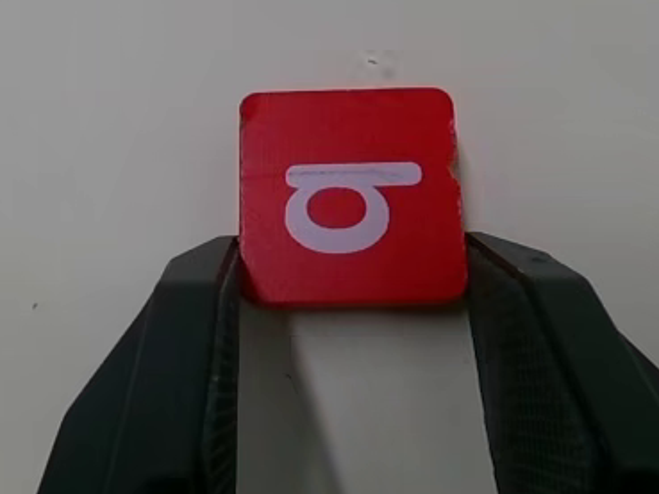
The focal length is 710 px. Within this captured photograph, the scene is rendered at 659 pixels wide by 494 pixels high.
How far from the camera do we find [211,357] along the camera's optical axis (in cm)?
7.0

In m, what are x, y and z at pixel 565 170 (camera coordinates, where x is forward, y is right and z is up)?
(0.119, 0.039, 0.013)

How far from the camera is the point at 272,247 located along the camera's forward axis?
96 millimetres

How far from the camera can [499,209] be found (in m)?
0.118

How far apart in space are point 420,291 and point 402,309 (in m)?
0.019

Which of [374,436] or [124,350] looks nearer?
[124,350]

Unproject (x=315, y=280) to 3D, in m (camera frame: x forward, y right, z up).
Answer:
(0.095, -0.002, -0.004)

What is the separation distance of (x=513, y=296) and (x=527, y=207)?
0.041 metres

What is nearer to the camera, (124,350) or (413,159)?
(124,350)

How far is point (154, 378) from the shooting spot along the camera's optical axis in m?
0.068

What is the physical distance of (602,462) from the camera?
2.51 inches

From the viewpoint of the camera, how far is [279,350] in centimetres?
11.3

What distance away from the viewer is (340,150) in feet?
0.321

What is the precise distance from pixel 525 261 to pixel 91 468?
0.177 ft

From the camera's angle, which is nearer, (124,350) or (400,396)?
(124,350)

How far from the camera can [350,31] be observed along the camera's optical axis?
125mm

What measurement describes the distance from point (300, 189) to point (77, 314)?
1.83 inches

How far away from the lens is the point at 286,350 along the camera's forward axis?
0.113 metres

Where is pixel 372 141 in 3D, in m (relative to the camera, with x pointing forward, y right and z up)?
(0.098, 0.006, 0.015)

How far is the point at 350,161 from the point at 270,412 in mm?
42
